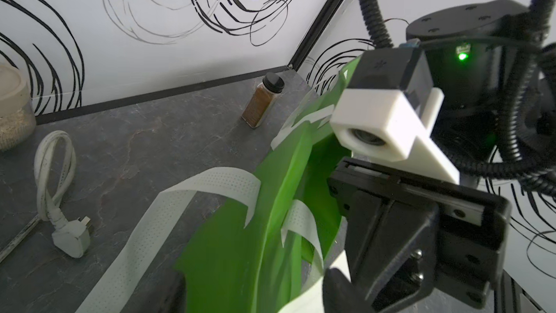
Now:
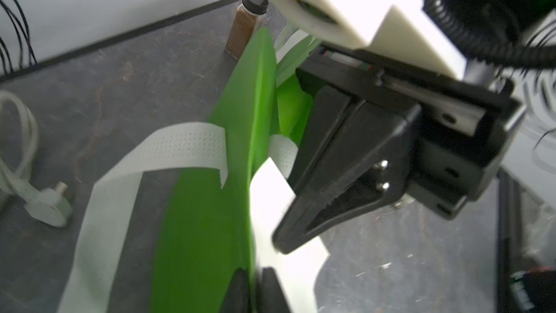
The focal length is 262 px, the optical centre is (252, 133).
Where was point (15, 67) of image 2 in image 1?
[63, 108]
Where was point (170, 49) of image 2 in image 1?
[194, 110]
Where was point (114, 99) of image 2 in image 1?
[142, 148]
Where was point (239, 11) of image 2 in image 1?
[259, 88]
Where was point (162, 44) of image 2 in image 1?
[188, 105]
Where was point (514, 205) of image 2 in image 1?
[512, 307]
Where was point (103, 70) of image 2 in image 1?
[136, 121]
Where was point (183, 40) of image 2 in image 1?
[207, 104]
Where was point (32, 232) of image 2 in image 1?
[50, 259]
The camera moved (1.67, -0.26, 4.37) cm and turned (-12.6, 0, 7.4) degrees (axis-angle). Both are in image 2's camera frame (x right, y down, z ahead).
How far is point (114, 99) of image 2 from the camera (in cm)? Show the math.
Match in image 1: (142, 148)
Lens distortion: small
Without the rotation = (142, 148) rotated by (12.6, 0, -7.4) degrees = (140, 104)
Parallax in x = 140 - 114 = 26 px
Pixels from centre = 140 - 252 = -112 px
Depth = (focal length · move right - pixels from centre · move ahead) / parallax = (262 · 1.67 - (-112) · 4.37) / 26 = (437.54 - (-489.44)) / 26 = 926.98 / 26 = 35.7 cm
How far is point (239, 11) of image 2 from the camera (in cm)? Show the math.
Match in image 1: (259, 88)
Lens distortion: small, but non-square pixels can throw off triangulation
Depth ≈ 43.4 cm
